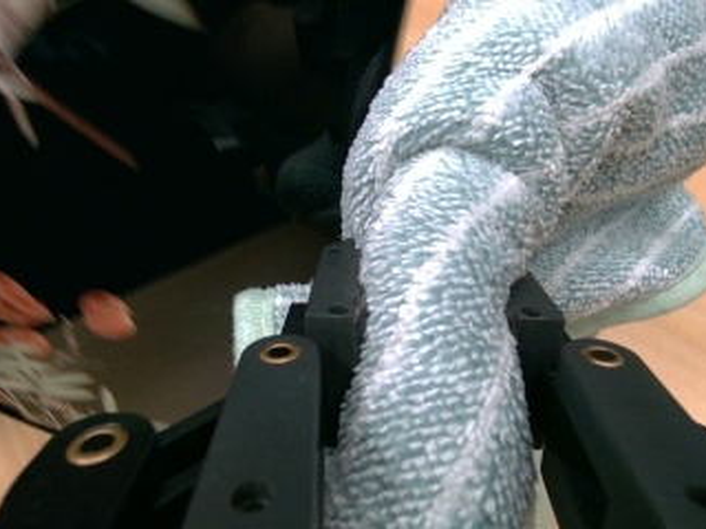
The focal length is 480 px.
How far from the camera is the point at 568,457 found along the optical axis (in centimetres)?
6.7

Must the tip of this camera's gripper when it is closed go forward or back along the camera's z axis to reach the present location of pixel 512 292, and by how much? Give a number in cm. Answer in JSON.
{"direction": "back", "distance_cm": 2.8}

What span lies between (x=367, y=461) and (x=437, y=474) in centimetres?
1.0

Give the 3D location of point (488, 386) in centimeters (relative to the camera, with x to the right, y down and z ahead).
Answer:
(2.0, 1.8, 6.9)

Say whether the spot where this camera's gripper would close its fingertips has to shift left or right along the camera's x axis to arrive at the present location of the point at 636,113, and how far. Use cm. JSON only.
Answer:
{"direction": "right", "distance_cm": 3.9}

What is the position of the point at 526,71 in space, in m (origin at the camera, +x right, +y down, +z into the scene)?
(0.030, -0.034, 0.082)

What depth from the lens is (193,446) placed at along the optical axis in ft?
0.223

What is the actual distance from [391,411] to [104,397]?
0.498 ft

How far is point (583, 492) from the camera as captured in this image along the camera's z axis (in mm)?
62

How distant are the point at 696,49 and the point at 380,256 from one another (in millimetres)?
72

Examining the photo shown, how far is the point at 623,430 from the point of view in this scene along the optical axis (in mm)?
56

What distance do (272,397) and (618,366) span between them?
0.050 metres

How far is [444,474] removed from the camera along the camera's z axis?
6.3 centimetres

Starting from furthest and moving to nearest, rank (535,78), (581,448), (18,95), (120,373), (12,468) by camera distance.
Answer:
(12,468), (120,373), (18,95), (535,78), (581,448)

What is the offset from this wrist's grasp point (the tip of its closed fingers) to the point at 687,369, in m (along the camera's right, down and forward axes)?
(0.121, 0.036, 0.075)

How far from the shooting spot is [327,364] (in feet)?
0.248

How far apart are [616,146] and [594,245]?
0.026 m

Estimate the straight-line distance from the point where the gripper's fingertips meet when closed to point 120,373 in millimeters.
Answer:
118

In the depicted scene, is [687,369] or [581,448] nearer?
[581,448]

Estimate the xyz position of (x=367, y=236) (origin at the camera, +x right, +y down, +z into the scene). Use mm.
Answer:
(3, -5, 89)

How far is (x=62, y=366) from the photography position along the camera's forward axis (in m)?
0.169

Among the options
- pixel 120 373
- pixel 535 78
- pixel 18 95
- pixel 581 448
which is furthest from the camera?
pixel 120 373

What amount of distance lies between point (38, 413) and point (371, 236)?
0.174 metres

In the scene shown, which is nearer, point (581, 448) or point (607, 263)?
point (581, 448)

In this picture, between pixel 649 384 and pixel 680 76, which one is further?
pixel 680 76

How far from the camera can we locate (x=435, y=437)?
0.066m

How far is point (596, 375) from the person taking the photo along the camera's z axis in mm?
67
